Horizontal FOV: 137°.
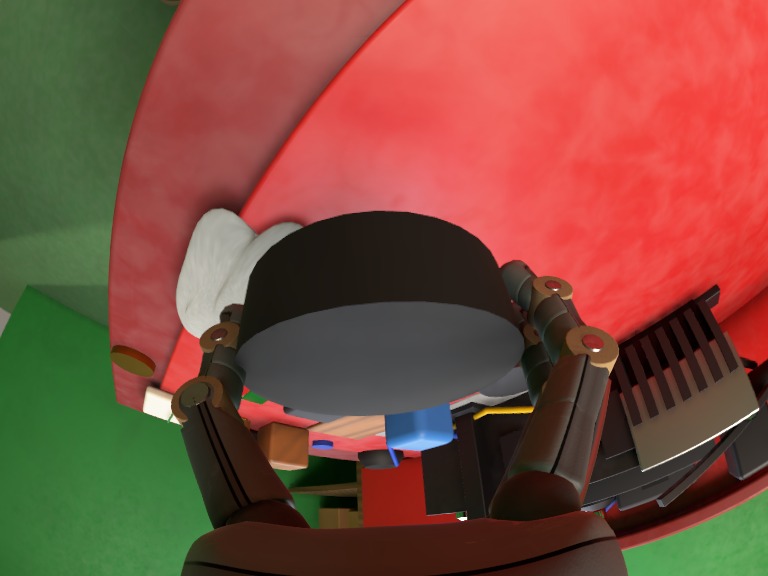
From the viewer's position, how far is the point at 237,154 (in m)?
0.19

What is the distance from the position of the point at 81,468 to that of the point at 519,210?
2.30 m

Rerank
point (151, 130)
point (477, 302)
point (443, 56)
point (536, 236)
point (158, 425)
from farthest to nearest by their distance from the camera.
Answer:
point (158, 425) → point (536, 236) → point (151, 130) → point (443, 56) → point (477, 302)

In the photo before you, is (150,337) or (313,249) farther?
(150,337)

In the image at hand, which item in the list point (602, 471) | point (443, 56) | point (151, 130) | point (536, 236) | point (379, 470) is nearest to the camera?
point (443, 56)

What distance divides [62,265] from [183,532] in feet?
5.60

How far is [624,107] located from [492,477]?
0.59 meters

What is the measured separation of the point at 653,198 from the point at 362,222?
0.28 meters

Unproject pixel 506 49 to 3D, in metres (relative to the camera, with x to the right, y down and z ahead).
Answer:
(0.066, -0.129, 0.132)

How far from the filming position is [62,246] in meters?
1.05

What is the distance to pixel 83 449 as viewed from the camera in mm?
1119

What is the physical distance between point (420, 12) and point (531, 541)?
0.631 feet

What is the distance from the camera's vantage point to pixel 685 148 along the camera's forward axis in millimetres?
164

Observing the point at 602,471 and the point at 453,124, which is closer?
the point at 453,124

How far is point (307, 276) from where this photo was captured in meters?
0.08

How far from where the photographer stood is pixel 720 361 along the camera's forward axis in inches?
10.27

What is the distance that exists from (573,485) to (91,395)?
2.32 m

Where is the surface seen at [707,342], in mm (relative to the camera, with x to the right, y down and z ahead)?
(455, 77, 284)

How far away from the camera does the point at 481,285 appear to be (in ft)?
0.27

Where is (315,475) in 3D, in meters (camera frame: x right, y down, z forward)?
(-0.523, 1.431, 2.133)

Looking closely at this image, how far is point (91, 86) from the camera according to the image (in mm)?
576

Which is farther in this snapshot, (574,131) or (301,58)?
(574,131)

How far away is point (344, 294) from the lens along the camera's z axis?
0.07 m
